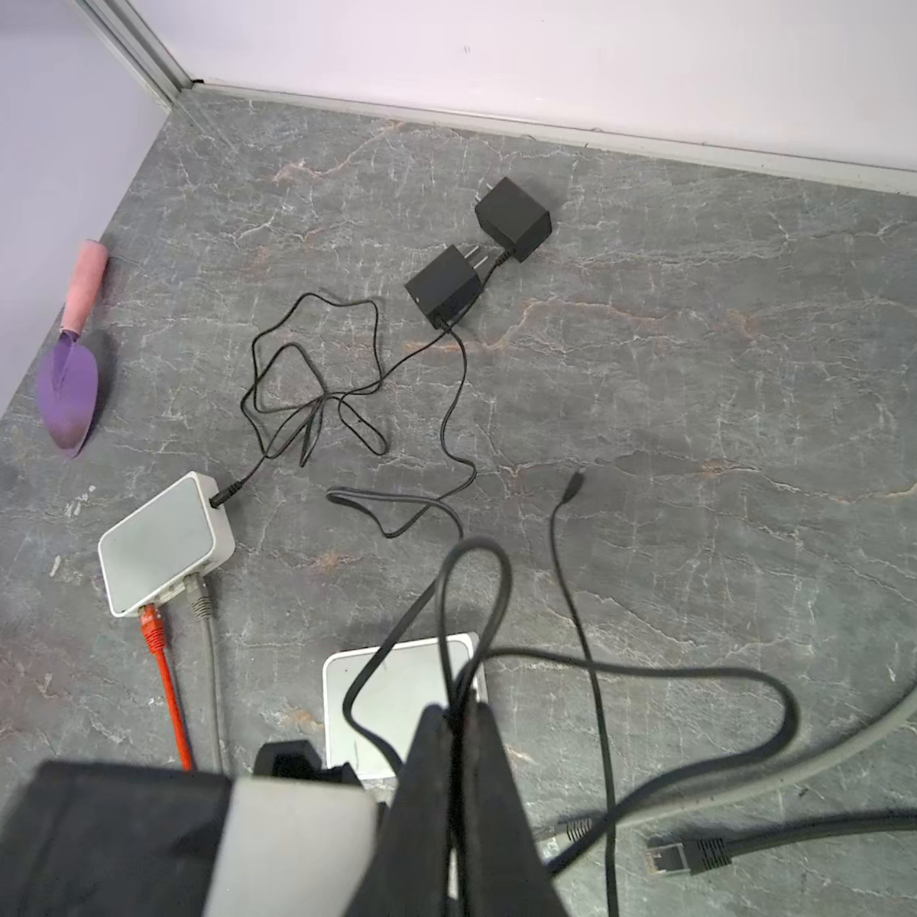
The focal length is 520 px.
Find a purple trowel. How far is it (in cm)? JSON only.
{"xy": [70, 367], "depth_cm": 48.6}
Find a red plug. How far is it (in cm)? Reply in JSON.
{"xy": [151, 622], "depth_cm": 40.0}
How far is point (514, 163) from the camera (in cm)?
43.0
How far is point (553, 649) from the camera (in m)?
0.323
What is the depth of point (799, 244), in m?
0.347
